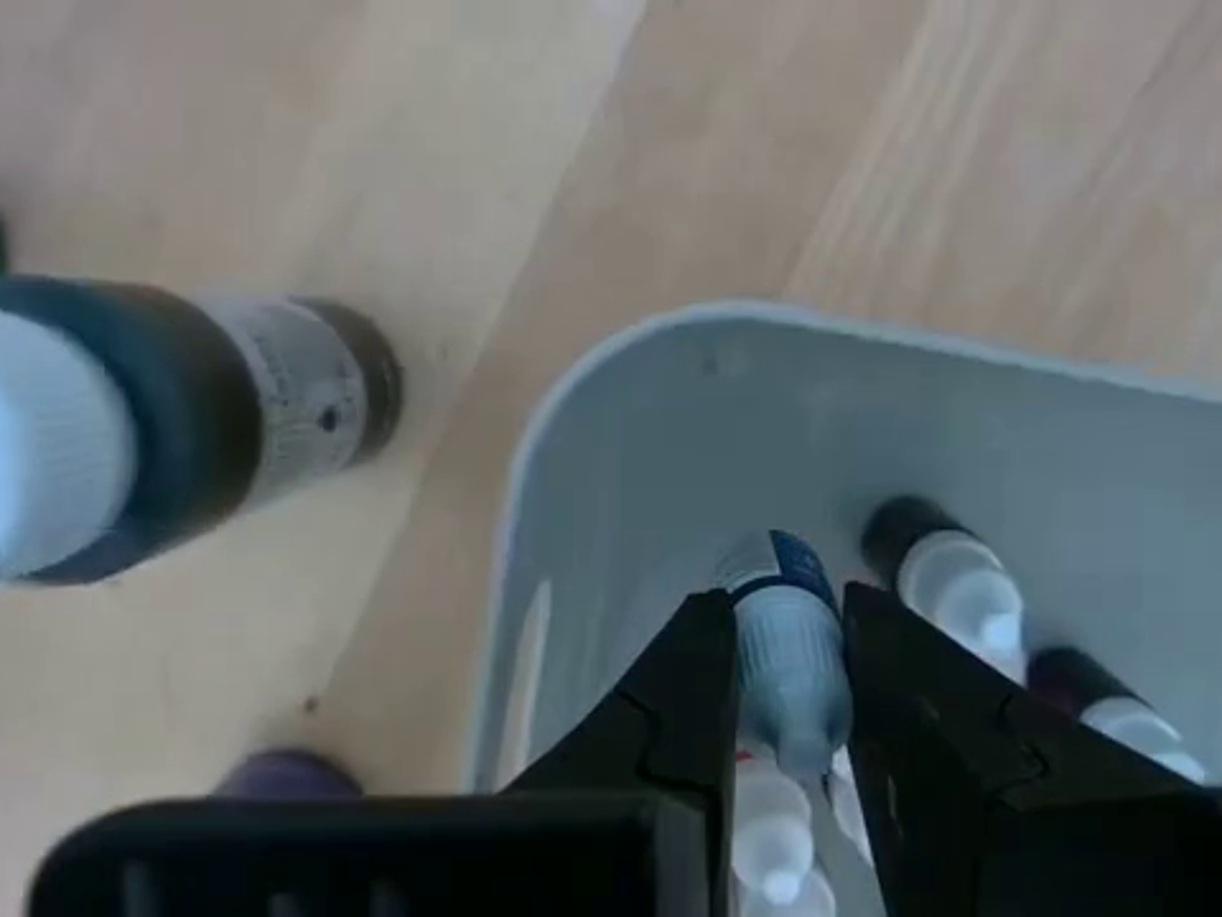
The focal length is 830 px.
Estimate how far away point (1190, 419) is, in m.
0.177
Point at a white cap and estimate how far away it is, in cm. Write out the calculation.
Pixel: (1, 390)
Edge pixels: (7, 317), (7, 576)
Span in pixels = 576 - 317 = 259 px
Actual span ≈ 2.5 cm
Depth = focal length · actual span / span in pixels = 830 · 2.5 / 259 = 8.0 cm
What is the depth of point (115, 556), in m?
0.090
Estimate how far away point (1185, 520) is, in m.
0.182
